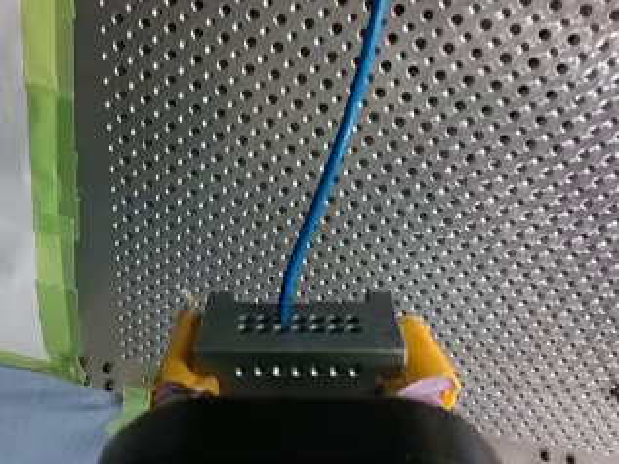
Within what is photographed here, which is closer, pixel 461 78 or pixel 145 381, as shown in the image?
pixel 461 78

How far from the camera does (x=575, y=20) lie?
1.327 ft

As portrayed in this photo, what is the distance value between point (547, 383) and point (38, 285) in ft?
1.736

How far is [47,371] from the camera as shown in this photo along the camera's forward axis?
0.693 meters

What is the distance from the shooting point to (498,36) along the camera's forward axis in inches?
16.34

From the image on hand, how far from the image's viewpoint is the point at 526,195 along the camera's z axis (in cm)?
48.1

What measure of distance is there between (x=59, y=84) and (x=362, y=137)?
0.246m

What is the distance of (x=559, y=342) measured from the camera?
0.564 meters

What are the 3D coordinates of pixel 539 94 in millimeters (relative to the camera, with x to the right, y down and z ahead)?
(166, -99, 434)

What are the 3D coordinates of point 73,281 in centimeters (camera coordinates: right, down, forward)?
(-24.2, 5.1, 59.4)

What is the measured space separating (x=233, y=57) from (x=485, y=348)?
0.361 meters

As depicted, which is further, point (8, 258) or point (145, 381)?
point (145, 381)

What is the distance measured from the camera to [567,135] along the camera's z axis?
449 millimetres

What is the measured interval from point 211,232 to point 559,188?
0.298 metres

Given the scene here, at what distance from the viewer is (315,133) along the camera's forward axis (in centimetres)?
47.4

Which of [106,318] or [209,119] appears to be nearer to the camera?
[209,119]

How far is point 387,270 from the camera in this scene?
0.539 meters

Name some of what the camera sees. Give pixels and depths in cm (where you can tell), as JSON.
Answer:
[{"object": "grey connector", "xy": [299, 326]}, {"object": "perforated bench", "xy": [508, 193], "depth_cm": 48.3}]
